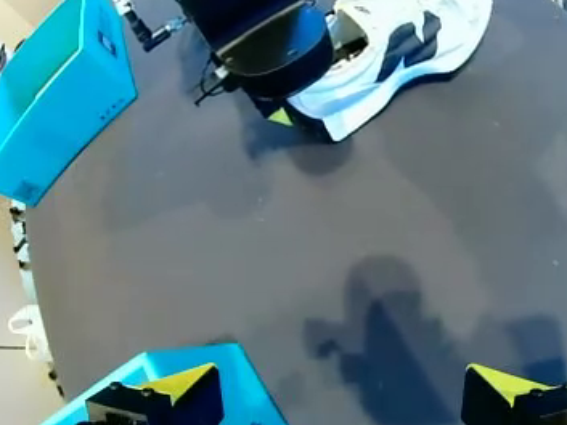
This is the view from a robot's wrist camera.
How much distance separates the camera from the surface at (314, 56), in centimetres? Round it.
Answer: around 19 centimetres
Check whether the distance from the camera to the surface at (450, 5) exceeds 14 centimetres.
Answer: yes
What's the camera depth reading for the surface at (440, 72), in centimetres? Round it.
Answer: around 35 centimetres
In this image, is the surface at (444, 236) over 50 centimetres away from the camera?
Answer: no
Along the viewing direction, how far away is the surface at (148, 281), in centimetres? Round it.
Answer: around 39 centimetres
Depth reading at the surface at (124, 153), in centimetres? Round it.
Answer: around 47 centimetres
